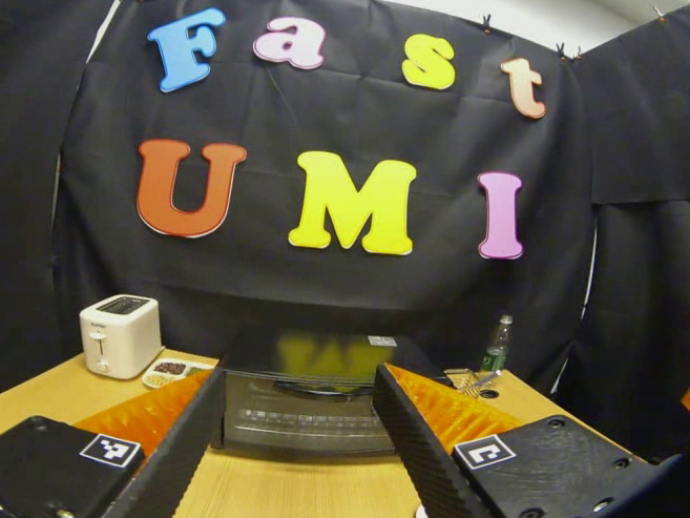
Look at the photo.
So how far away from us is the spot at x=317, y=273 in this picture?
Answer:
0.83 metres.
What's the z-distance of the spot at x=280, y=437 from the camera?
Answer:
0.40 metres.
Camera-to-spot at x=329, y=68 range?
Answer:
0.81 metres.
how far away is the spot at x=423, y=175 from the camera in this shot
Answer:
0.88 metres.
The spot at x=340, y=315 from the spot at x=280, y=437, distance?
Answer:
0.46 metres.
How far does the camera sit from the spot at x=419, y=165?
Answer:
0.88 metres.
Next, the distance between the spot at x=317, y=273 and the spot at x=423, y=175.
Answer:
0.42 metres.
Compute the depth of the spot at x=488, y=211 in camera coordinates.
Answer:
0.89 metres.
